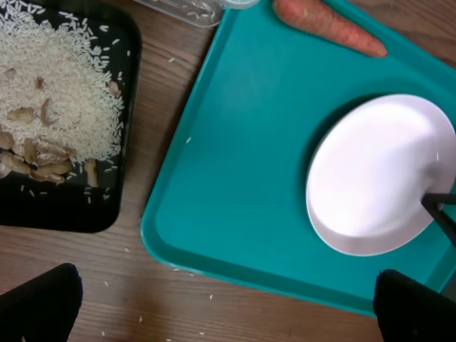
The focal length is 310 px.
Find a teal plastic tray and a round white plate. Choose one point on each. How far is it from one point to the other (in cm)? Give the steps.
Teal plastic tray: pixel (281, 82), depth ≈ 29.8 cm
Round white plate: pixel (385, 160), depth ≈ 34.6 cm
Difference across the image ≈ 14.5 cm
Depth difference = 34.6 - 29.8 = 4.8 cm
Distance = sqrt(difference across the image^2 + depth difference^2) = sqrt(14.5^2 + 4.8^2) = 15.3 cm
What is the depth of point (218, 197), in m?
0.323
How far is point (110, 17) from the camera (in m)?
0.251
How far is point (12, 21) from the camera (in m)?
0.242
